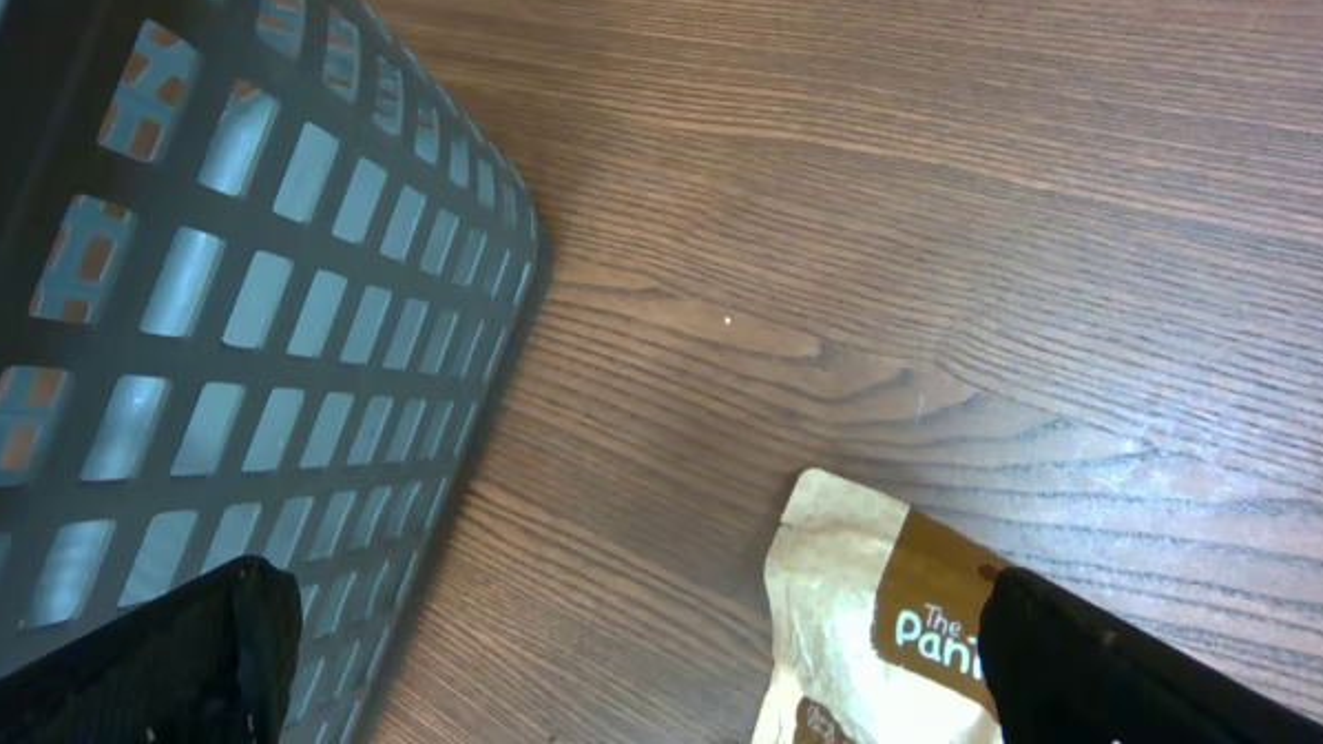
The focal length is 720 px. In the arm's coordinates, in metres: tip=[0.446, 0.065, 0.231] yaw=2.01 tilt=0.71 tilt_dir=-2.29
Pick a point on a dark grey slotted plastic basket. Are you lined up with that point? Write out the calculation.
Dark grey slotted plastic basket: at (240, 255)
Where the gripper would land, going straight down: (794, 521)
Gap right in the picture ≈ -0.114 m
Gap up in the picture ≈ 0.069 m
Picture right, in the arm's axes = (cos(yaw), sin(yaw)) = (cos(2.01), sin(2.01)) = (-0.425, 0.905)
Picture up, in the arm's axes = (-sin(yaw), cos(yaw)) = (-0.905, -0.425)
Move = gap right * picture right + gap up * picture up = -0.114 * (-0.425, 0.905) + 0.069 * (-0.905, -0.425) = (-0.014, -0.132) m
Target = tip + move = (0.446, 0.065) + (-0.014, -0.132) = (0.432, -0.067) m
Distance to move = sqrt((-0.014)^2 + (-0.132)^2) = 0.133 m
Lined up (within 0.02 m)? 0.133 >= 0.02, so no
